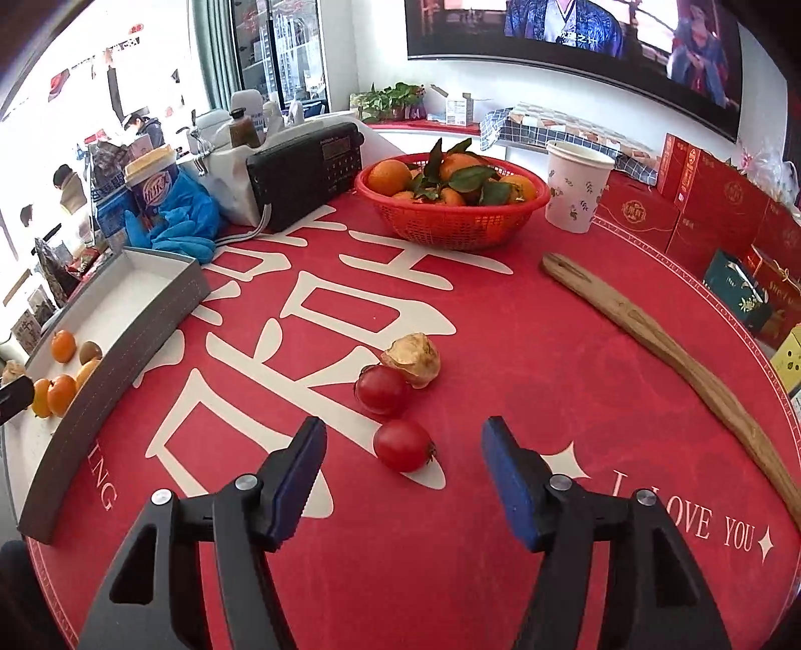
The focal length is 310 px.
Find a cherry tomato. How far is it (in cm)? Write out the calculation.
Location: (401, 443)
Opposite edges: (382, 425), (424, 466)
Size in the image = √((424 - 382)² + (466 - 425)²) = 59 px
True size ≈ 2.4 cm
Distance from the camera = focal length · true size / size in the image = 310 · 2.4 / 59 = 12.6 cm
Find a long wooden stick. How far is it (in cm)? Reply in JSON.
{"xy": [576, 278], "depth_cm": 20.2}
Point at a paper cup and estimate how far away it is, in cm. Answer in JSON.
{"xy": [576, 170], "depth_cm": 21.8}
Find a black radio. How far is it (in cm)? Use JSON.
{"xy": [299, 174], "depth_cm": 27.3}
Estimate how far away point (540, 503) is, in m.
0.066
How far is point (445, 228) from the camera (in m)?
0.210
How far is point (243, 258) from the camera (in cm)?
26.3
